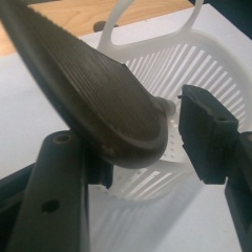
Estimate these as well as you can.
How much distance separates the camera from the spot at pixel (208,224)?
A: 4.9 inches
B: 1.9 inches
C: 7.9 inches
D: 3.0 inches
C
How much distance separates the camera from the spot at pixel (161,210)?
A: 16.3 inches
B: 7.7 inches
B
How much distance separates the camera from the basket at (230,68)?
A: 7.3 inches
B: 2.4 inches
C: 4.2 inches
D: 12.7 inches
A
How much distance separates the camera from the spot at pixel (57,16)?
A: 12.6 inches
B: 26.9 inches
A
